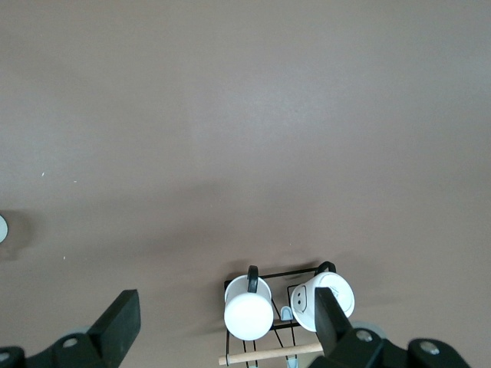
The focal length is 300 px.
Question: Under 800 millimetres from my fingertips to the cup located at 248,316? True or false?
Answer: true

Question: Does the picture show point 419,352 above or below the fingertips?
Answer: below

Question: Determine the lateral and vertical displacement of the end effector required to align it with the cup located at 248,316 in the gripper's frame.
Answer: 15 millimetres to the right, then 210 millimetres down

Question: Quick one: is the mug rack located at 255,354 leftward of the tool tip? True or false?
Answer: false

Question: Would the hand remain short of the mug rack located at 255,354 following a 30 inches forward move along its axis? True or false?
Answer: false

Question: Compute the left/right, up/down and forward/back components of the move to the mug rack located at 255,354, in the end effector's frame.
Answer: 27 millimetres to the right, then 274 millimetres down, then 319 millimetres forward

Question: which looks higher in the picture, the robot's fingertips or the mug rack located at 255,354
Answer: the robot's fingertips

